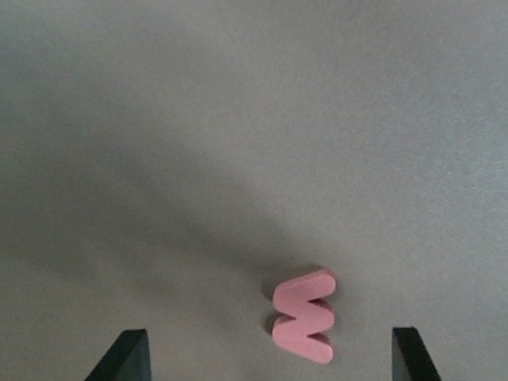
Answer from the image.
If you measured the small pink W-shaped letter with a tape, what would you get along its longest side? (in millimetres)
Probably 33 millimeters.
I'm wondering whether the small pink W-shaped letter is less wide than 30 millimeters.
yes
